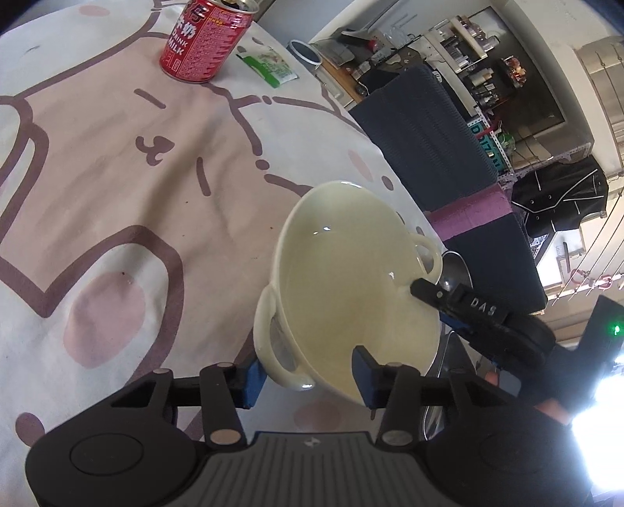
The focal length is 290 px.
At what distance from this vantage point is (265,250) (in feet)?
0.748

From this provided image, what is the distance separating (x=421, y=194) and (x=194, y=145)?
2.426 feet

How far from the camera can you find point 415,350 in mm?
214

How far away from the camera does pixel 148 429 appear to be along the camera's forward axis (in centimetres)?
5.7

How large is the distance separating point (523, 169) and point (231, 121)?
187.3 centimetres

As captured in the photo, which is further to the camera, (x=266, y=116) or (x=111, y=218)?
(x=266, y=116)

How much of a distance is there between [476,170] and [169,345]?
0.808m

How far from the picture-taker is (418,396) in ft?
0.254

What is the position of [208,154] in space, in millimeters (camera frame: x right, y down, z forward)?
(-84, -107, 212)

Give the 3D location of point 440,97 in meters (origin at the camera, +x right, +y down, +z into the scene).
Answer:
(0.318, -0.462, 0.557)

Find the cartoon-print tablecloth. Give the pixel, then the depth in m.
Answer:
(97, 187), 0.150 m

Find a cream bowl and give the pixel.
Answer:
[351, 280]

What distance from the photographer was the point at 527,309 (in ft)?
2.806

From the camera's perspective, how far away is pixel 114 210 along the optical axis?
15.5 cm

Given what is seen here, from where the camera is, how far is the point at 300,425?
0.206 m

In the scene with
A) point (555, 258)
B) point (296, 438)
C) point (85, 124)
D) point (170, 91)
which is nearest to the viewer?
point (296, 438)

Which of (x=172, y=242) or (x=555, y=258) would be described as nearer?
(x=172, y=242)

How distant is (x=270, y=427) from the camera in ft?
0.627

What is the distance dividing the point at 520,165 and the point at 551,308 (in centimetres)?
176.4
